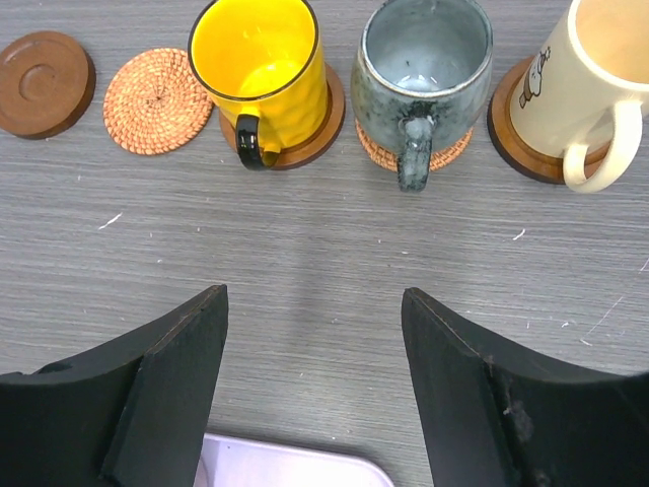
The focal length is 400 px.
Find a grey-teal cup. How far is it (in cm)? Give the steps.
Pixel: (431, 65)
Endpoints: (351, 95), (487, 95)
Span in pixels = 487 − 351 = 136 px
Physical span ≈ 8.9 cm
Distance from the camera = focal length × physical span / span in pixels = 400 × 8.9 / 136 = 26.2 cm
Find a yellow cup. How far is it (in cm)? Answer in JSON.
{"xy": [256, 50], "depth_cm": 31.9}
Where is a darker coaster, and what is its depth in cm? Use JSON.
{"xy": [296, 156], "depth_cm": 32.8}
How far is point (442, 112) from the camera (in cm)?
24.5
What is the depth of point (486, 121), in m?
0.326
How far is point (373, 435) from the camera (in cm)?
29.1
